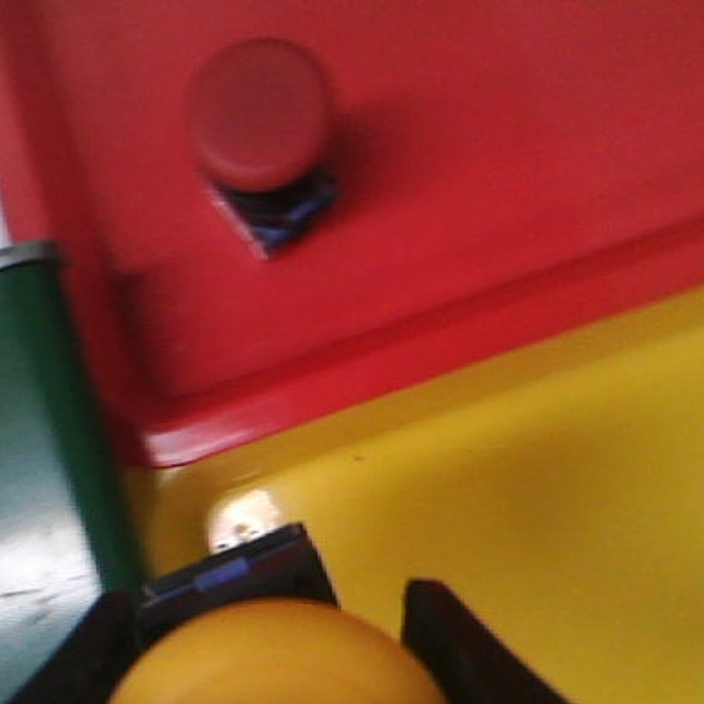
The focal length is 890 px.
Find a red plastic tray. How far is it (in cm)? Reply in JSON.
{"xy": [552, 164], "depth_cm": 29.6}
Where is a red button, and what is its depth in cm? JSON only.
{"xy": [258, 104], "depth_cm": 22.4}
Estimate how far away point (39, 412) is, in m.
0.231
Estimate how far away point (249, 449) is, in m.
0.266
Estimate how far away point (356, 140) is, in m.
0.301
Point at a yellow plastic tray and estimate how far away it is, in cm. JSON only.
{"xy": [625, 488], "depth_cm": 28.5}
